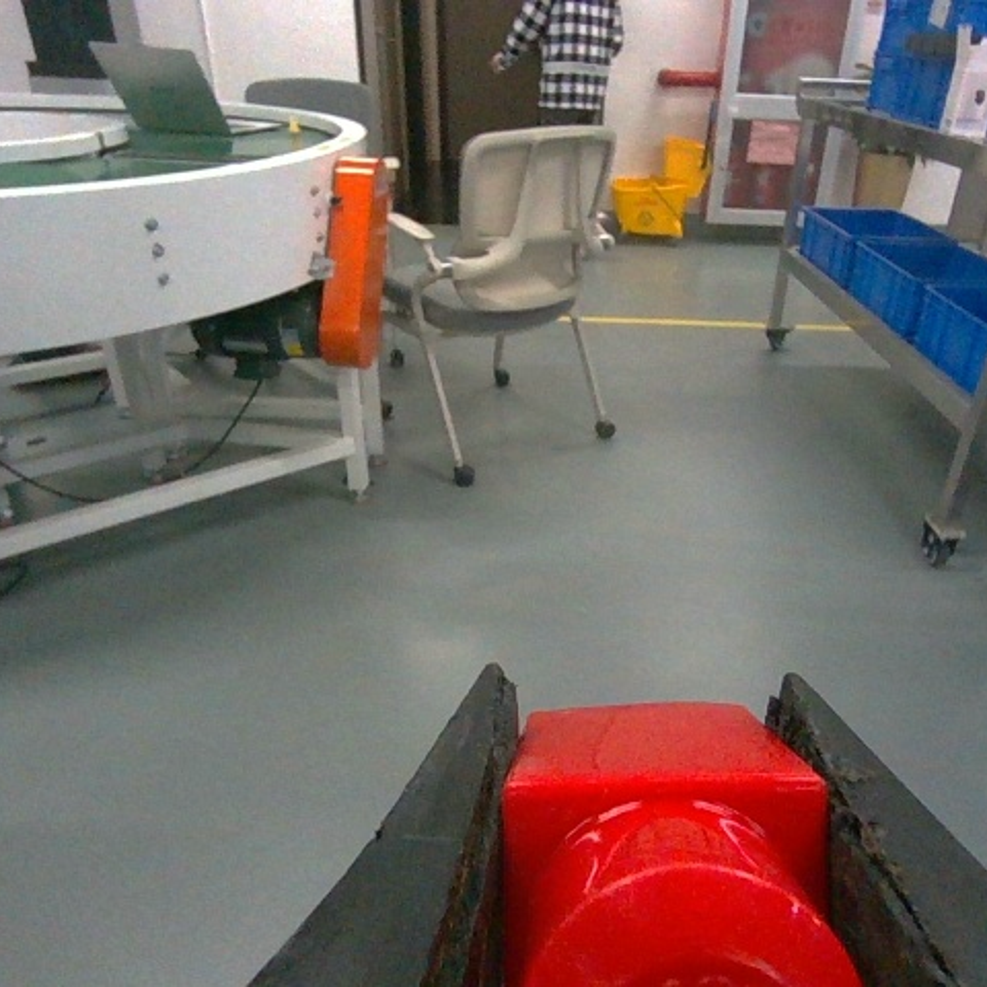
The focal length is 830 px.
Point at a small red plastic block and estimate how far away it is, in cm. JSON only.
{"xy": [663, 842], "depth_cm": 7.1}
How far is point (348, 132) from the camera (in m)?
1.961
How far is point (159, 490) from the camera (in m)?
1.797
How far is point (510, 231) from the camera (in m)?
1.958
